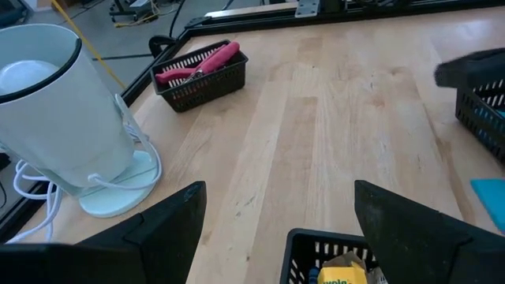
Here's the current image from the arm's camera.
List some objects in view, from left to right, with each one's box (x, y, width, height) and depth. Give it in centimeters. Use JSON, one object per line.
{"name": "white desk lamp", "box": [0, 24, 162, 218], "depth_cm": 21.8}
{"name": "black plastic basket", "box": [151, 40, 97, 72], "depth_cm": 42.2}
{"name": "pink handled pliers", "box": [155, 42, 85, 42], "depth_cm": 44.2}
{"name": "black plastic basket", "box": [280, 229, 98, 55], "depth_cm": 20.6}
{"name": "black plastic basket", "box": [455, 80, 50, 84], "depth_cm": 27.8}

